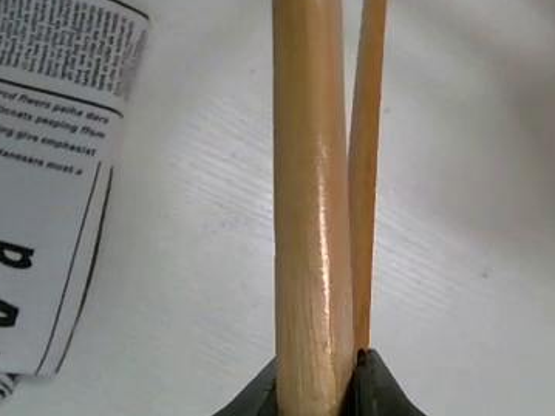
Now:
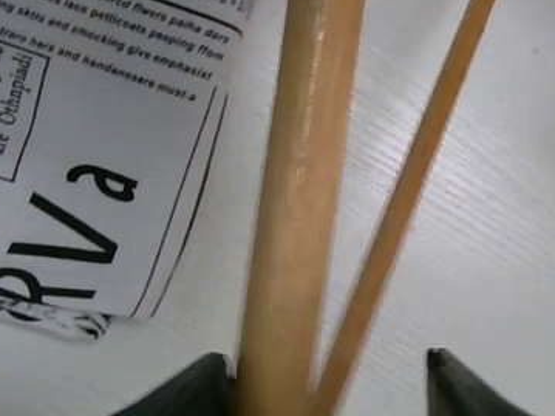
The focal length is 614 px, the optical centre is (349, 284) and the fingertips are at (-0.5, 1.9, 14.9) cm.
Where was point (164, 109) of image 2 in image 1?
[53, 183]
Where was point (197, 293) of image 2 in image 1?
[99, 346]
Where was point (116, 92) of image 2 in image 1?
[8, 172]
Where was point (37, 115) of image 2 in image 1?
out of view
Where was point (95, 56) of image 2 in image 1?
out of view
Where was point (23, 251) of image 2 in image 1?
out of view
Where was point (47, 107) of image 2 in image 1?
out of view
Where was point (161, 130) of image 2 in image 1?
[52, 203]
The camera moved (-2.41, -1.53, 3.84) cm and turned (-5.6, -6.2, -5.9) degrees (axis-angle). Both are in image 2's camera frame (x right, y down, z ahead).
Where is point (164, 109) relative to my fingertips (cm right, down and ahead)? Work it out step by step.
In image 1: (53, 183)
Lens distortion: small, but there's too little parallax to triangulate reliably
Depth by eye ≈ 26.0 cm
Right of the camera = (x − centre x) × depth ÷ focal length = (164 − 349) × 26.0 ÷ 614 = -7.8 cm
Down from the camera = (y − centre y) × depth ÷ focal length = (109 − 284) × 26.0 ÷ 614 = -7.4 cm
From the fingertips = (right, down, depth) − fingertips = (-7.8, -7.4, 26.0) − (-0.5, 1.9, 14.9) = (-7.3, -9.3, 11.1) cm
Between the fingers? no
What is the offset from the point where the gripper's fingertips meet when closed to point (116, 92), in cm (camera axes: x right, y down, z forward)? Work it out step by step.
In image 1: (8, 172)
Lens distortion: too large to triangulate
Depth by eye ≈ 25.8 cm
Right of the camera ≈ -9.9 cm
Down from the camera ≈ -8.2 cm
From the fingertips = (right, down, depth) − fingertips = (-9.9, -8.2, 25.8) − (-0.5, 1.9, 14.9) = (-9.4, -10.1, 10.9) cm
Between the fingers? no
